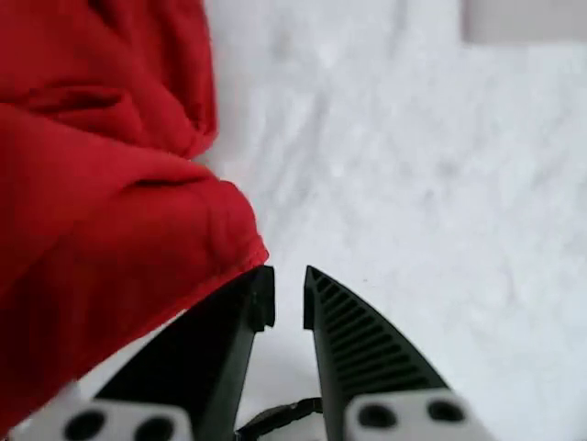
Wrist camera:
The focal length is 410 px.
What is the distance between the camera and the surface at 491,332? Reply in plain English.
The depth is 8.5 inches.
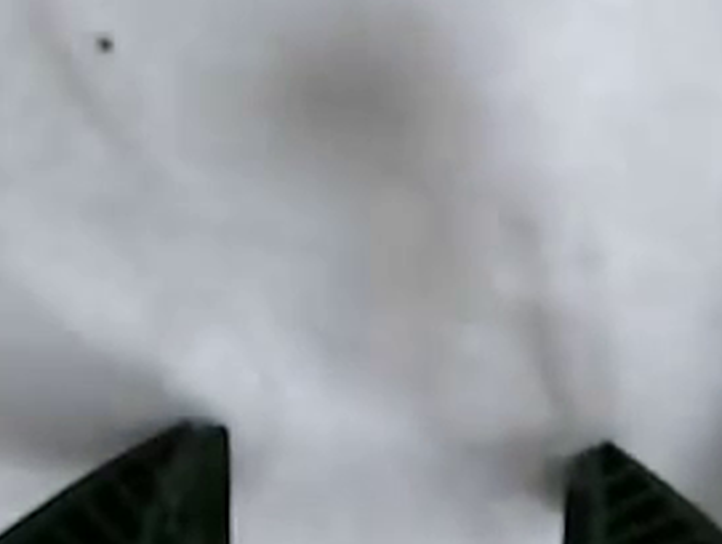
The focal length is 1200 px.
What is the distance between the camera and the surface at 432,132? Reply in plain English.
The depth is 4.1 inches.
